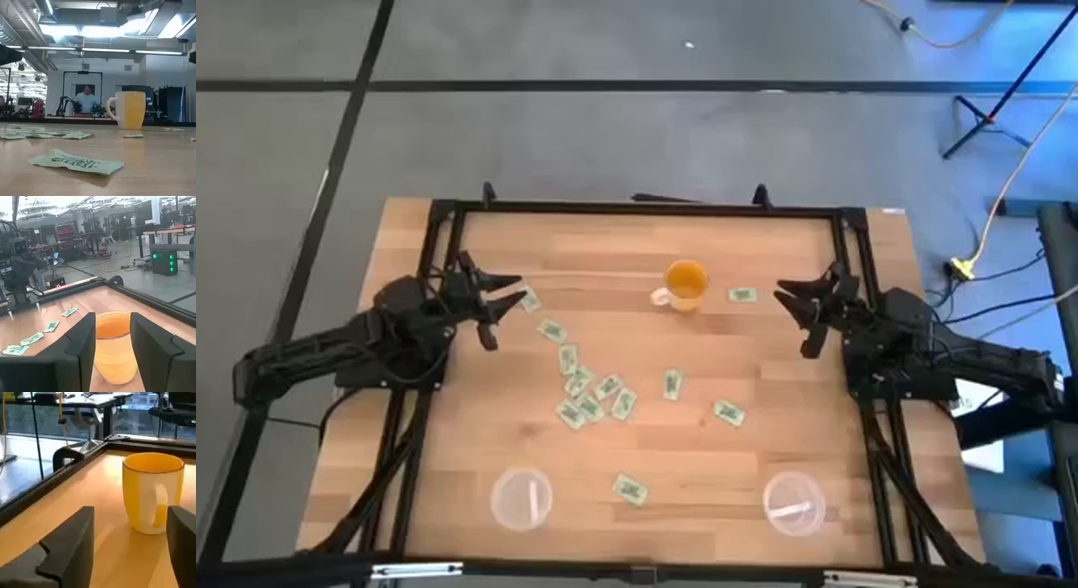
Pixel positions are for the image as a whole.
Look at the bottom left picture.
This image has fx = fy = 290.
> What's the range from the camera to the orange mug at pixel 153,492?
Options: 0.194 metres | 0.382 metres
0.382 metres
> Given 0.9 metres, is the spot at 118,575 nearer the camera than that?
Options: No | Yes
Yes
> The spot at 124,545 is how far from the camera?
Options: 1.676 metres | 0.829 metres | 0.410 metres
0.410 metres
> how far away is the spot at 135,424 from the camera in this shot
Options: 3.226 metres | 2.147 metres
3.226 metres
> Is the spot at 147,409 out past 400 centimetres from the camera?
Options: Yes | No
No
